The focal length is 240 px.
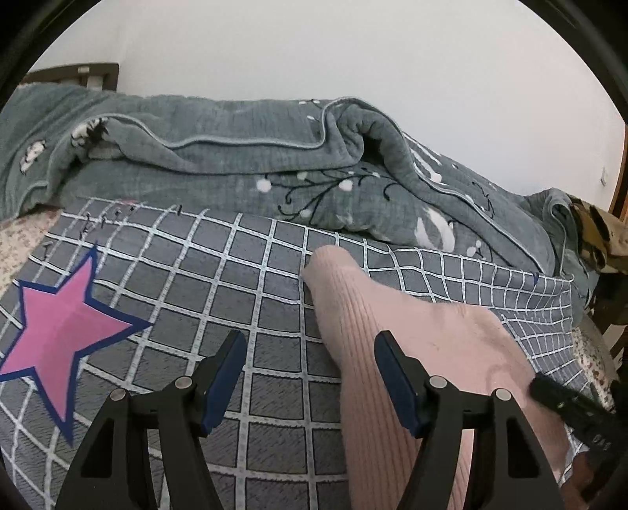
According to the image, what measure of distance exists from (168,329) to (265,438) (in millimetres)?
109

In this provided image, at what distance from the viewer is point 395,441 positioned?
88 mm

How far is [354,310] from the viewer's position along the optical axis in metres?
0.17

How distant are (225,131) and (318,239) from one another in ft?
0.67

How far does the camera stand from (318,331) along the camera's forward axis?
0.21 m

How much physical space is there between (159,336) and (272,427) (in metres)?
0.11

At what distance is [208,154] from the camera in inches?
10.51

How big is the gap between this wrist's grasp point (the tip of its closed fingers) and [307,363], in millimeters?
62

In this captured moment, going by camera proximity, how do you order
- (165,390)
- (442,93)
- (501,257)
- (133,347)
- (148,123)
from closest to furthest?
(165,390) < (133,347) < (148,123) < (501,257) < (442,93)

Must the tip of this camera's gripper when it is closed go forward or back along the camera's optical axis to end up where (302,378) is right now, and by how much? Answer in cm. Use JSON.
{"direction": "forward", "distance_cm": 3.8}

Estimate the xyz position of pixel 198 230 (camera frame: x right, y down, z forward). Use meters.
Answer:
(-0.121, -0.046, 0.238)

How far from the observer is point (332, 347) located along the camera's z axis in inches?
6.66

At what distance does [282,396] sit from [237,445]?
4.9cm

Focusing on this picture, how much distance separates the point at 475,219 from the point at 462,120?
465 mm

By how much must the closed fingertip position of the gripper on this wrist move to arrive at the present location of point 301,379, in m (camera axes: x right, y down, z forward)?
(-0.007, 0.045, 0.037)

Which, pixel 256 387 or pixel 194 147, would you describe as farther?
pixel 194 147

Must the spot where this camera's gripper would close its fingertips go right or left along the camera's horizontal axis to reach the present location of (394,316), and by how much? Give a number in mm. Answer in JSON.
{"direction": "right", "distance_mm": 61}

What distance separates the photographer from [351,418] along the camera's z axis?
0.12m

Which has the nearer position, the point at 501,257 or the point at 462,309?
the point at 462,309

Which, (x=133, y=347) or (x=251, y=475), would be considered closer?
(x=251, y=475)

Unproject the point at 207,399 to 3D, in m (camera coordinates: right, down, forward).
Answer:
(-0.034, 0.042, 0.067)

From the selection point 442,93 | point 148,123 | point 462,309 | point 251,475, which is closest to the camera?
point 251,475

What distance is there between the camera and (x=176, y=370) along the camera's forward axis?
0.14 metres

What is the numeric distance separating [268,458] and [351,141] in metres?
0.37

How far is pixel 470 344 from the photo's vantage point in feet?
0.52

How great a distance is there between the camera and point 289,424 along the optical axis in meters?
0.14

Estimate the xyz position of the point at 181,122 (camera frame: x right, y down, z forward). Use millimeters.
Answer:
(-193, -225, 272)
